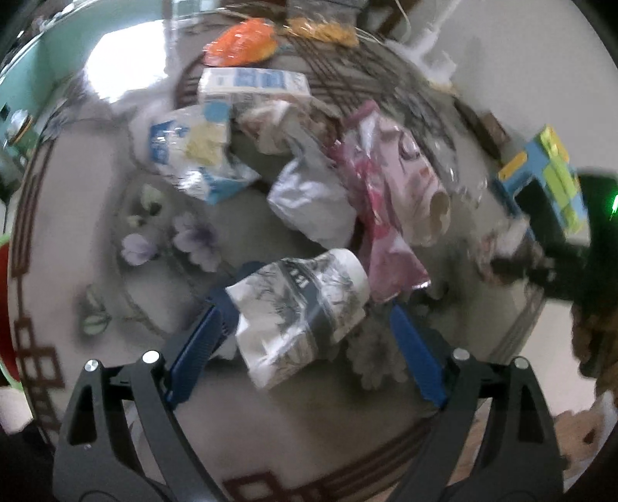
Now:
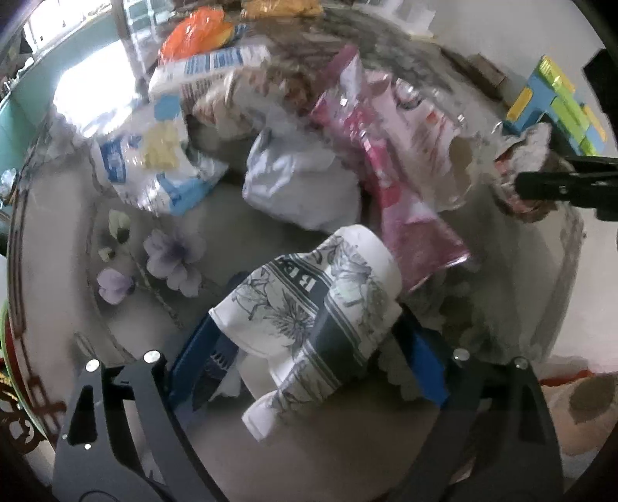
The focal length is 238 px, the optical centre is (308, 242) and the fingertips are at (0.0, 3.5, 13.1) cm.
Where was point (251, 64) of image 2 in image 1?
[293, 92]
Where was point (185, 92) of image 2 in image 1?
[232, 100]
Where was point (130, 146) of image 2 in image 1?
[176, 134]
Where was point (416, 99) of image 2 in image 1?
[416, 153]
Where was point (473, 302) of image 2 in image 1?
[430, 322]
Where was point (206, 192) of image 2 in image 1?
[237, 191]
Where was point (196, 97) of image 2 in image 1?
[240, 108]
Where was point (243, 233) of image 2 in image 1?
[261, 230]
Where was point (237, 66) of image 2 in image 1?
[281, 90]
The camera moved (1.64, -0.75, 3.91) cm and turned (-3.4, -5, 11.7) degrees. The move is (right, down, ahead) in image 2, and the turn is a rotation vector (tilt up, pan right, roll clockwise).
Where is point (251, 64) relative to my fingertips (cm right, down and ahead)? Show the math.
Match in image 1: (293, 92)
Lens distortion: too large to triangulate
Depth ~ 14.5 cm
Right of the camera ~ -4.5 cm
Down from the camera ~ -14.1 cm
Offset = (right, down, depth) - fingertips = (-4.5, -14.1, 14.5) - (0.0, 3.5, 13.1) = (-4.5, -17.6, 1.4) cm
Between the fingers? no
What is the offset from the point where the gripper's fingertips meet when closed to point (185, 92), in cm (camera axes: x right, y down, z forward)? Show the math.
Match in image 1: (232, 100)
Lens distortion: too large to triangulate
Depth ~ 14.7 cm
Right of the camera ~ -10.1 cm
Down from the camera ~ -12.4 cm
Offset = (right, down, depth) - fingertips = (-10.1, -12.4, 14.7) - (0.0, 3.5, 13.1) = (-10.1, -15.9, 1.6) cm
Between the fingers? no
